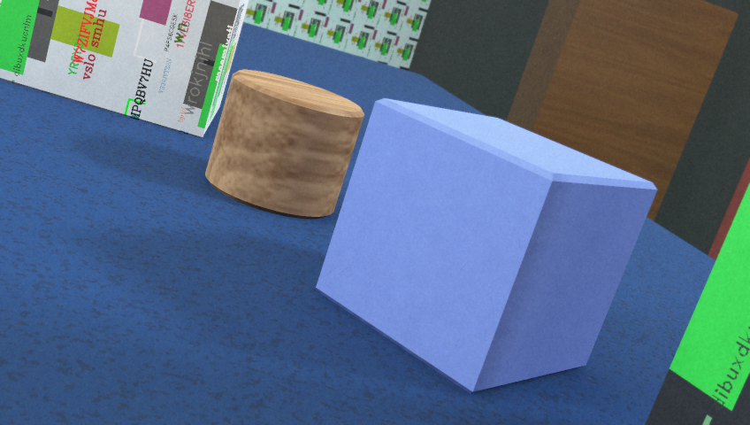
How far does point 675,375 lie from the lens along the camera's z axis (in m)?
0.17

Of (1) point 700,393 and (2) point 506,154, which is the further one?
(2) point 506,154

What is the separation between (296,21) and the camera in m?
4.34

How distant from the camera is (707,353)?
0.16 meters

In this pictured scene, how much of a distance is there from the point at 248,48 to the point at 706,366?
1.725 ft

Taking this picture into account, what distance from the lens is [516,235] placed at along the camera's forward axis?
184 millimetres

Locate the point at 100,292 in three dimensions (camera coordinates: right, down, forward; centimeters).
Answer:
(-5.5, 1.6, 18.2)

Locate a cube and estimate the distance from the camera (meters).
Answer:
(481, 243), 0.189 meters

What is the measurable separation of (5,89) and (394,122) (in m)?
0.17

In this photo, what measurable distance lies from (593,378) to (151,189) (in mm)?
131

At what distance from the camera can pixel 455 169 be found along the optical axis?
0.19m

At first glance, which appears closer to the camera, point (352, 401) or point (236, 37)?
point (352, 401)

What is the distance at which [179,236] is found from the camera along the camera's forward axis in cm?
22.8

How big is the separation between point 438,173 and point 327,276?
40 mm

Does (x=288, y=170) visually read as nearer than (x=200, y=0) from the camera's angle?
Yes

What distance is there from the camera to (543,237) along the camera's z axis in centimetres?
18.5

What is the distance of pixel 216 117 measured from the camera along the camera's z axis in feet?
1.25

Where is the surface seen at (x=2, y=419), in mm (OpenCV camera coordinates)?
(-54, 30, 131)
